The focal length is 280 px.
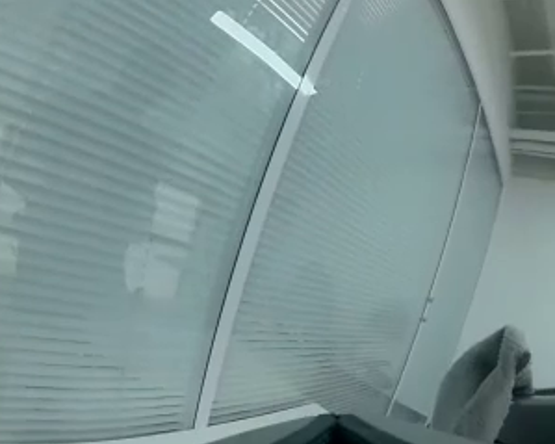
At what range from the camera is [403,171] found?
2.981 ft

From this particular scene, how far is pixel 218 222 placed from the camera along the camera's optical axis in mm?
528

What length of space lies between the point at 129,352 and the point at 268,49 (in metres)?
0.62

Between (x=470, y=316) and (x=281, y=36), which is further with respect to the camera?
(x=470, y=316)

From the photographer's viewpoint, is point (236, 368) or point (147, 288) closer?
point (147, 288)

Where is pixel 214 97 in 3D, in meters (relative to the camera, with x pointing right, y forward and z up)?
(-0.113, 0.495, 0.219)

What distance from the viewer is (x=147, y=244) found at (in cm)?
45.5

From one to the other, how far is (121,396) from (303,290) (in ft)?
1.50

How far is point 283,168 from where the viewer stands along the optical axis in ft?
1.97

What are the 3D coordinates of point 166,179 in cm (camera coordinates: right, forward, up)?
(-18.2, 46.4, 7.3)

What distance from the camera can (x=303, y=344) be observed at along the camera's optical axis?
0.70m

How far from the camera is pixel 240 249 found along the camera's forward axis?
0.55m

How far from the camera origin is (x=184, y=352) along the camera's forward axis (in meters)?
0.51

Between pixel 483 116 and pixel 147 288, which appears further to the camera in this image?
pixel 483 116

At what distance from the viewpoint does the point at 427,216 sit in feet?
3.52

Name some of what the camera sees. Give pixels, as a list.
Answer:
- cloth (485, 372)

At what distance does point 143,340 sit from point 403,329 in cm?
105.7

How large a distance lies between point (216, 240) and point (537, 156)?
2814 millimetres
